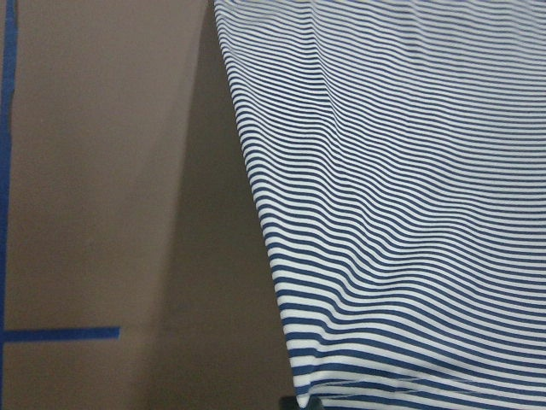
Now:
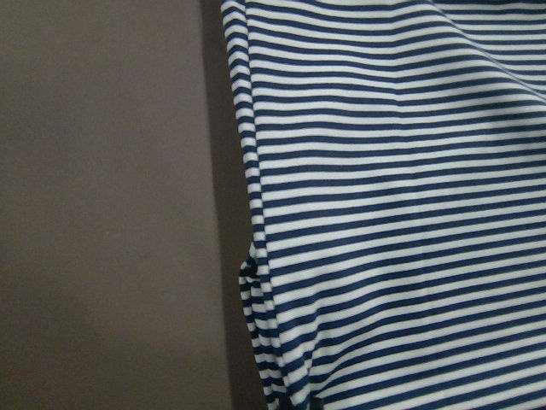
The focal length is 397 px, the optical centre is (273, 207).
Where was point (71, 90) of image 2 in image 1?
out of view
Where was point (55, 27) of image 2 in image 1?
out of view
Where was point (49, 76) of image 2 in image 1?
out of view
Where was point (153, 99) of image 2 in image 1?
out of view
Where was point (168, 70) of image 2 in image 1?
out of view
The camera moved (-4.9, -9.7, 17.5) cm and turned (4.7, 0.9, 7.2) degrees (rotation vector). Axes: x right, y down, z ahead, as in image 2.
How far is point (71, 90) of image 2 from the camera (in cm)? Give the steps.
Same point in image 1: out of view, so can't triangulate
Estimated depth ~ 17.6 cm
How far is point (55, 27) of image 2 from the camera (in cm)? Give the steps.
Same point in image 1: out of view, so can't triangulate
Estimated depth ~ 18.0 cm
